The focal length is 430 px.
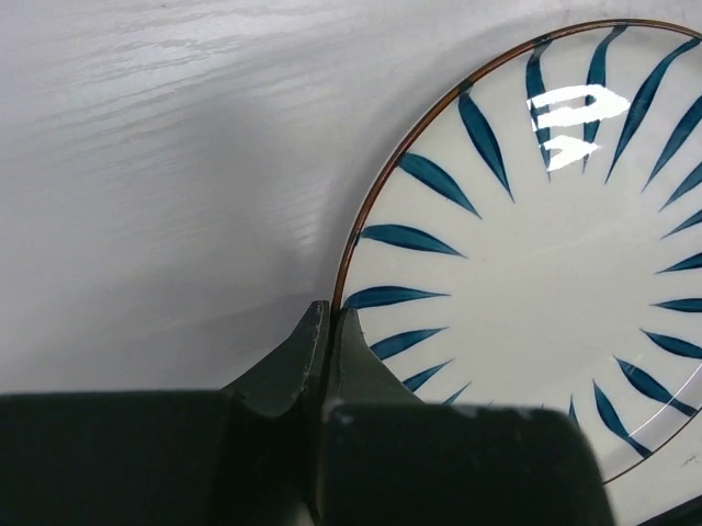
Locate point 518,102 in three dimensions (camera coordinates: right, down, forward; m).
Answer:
(0.061, -0.059, 0.153)

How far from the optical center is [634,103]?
16.4 cm

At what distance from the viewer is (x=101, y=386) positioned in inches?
5.86

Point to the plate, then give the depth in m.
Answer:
(527, 274), 0.177 m

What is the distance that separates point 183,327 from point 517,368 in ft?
0.460

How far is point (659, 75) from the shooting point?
16.2 cm

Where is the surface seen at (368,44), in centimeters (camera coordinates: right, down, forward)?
(0.6, -7.1, 13.6)

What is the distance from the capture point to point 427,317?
17.0 centimetres

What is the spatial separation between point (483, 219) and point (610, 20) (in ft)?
0.271

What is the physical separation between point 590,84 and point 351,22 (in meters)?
0.092

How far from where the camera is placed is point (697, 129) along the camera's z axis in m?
0.173

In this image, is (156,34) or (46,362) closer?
(156,34)

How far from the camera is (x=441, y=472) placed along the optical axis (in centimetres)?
3.0

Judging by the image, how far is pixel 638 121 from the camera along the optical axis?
0.545 ft

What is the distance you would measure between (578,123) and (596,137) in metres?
0.010

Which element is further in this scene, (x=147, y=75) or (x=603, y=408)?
(x=603, y=408)

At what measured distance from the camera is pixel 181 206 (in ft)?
0.451
